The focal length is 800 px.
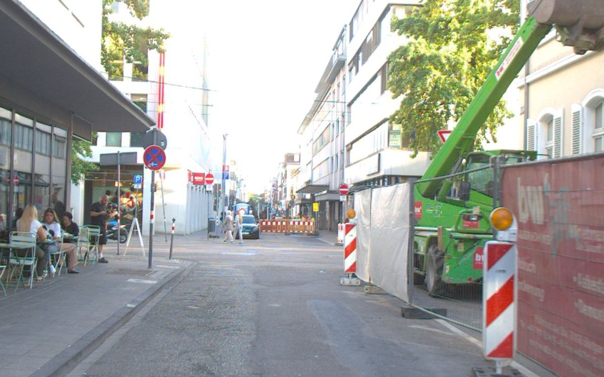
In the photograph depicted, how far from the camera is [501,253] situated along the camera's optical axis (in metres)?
7.40

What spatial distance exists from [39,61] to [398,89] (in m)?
28.6

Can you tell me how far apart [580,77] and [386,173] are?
2704cm

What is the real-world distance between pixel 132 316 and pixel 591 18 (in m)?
8.60

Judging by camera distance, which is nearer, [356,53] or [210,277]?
[210,277]

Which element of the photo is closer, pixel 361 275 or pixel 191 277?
pixel 361 275

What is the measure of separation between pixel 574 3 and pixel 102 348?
9.01 meters

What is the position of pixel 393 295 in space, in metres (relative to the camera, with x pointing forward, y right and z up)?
(15.22, 1.73, -1.94)

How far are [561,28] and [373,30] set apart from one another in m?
37.7

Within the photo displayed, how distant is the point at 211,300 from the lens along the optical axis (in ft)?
44.6

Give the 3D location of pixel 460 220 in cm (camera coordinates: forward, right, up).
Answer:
(1583, 311, -60)

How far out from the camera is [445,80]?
39082 millimetres

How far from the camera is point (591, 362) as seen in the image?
6.35m

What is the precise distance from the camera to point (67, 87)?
48.2ft

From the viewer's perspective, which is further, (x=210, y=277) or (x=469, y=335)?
(x=210, y=277)

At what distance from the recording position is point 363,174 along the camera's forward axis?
53176mm

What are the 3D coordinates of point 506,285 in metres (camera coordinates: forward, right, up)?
(7.40, 1.87, -0.85)

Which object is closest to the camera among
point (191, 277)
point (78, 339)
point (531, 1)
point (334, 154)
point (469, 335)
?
point (78, 339)

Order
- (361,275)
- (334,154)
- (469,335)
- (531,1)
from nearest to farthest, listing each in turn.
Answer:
(469,335) → (531,1) → (361,275) → (334,154)

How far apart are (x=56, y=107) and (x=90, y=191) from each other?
3084 cm

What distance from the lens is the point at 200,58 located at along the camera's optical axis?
5838 cm

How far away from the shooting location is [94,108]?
17.7 meters

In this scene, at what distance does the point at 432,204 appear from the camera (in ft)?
59.3
